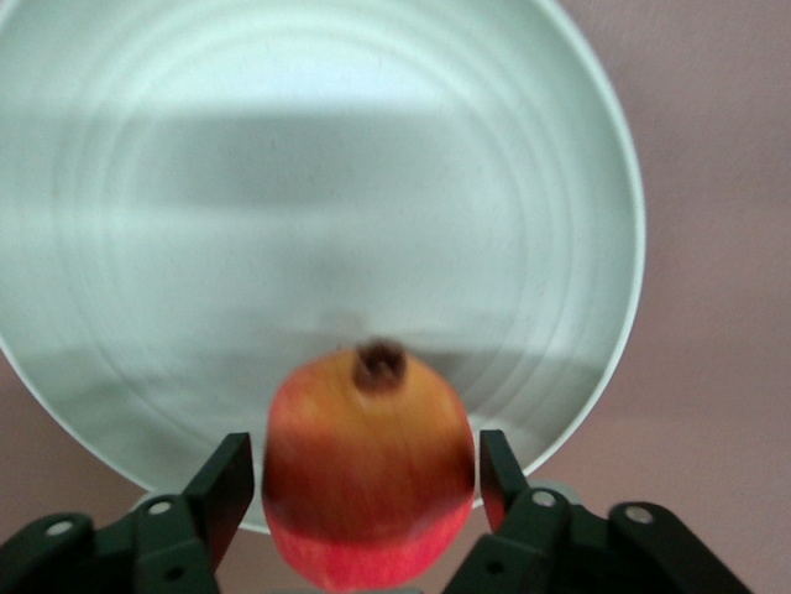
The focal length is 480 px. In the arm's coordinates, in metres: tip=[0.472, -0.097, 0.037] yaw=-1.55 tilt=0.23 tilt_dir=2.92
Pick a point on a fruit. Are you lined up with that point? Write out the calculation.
Fruit: at (368, 454)
Going straight down, the gripper lands at: (367, 473)
Offset right in the picture ≈ 0.003 m
Offset up in the picture ≈ 0.024 m
Picture right, in the arm's axes = (cos(yaw), sin(yaw)) = (cos(-1.55), sin(-1.55)) = (0.021, -1.000)
Picture up, in the arm's axes = (-sin(yaw), cos(yaw)) = (1.000, 0.021)
Move = offset right × picture right + offset up × picture up = 0.003 × (0.021, -1.000) + 0.024 × (1.000, 0.021) = (0.024, -0.002) m
Target = tip + move = (0.472, -0.097) + (0.024, -0.002) = (0.496, -0.099) m
Distance to move = √(0.024² + (-0.002)²) = 0.024 m
Lined up (within 0.02 m)? 0.024 ≥ 0.02, so no
